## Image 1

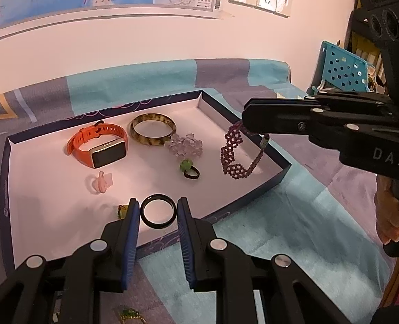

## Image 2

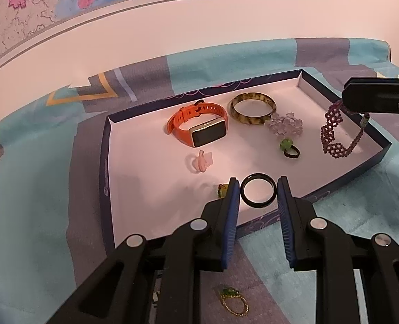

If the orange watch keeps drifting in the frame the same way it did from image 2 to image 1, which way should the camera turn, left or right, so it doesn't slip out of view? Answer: Left
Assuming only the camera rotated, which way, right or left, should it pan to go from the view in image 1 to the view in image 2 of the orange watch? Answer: Left
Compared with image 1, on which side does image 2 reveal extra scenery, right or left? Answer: Left
